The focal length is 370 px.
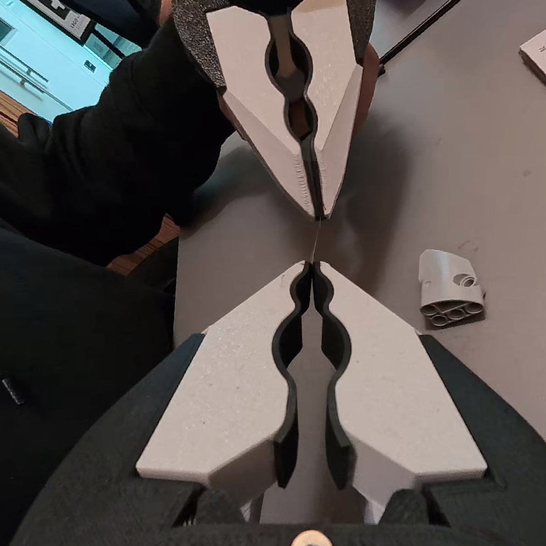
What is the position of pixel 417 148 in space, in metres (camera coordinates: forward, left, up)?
(0.221, -0.088, 0.074)

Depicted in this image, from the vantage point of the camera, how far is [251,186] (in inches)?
13.18

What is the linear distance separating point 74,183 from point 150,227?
0.071 m

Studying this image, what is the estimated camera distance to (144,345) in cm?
27.9

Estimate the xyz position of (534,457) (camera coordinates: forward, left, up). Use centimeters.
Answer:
(5.9, -4.7, -3.3)

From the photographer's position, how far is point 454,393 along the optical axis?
0.073 metres

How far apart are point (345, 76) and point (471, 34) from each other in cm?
14.2

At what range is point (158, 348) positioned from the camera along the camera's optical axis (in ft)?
0.945

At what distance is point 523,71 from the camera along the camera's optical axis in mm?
193

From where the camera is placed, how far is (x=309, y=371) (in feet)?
0.649

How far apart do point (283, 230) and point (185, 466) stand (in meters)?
0.220

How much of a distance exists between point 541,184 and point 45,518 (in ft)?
0.655

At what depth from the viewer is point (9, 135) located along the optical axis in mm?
325

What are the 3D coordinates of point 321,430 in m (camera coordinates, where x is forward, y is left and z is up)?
(0.176, -0.025, -0.078)

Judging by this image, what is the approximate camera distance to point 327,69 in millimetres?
158

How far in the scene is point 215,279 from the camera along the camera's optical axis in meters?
0.307
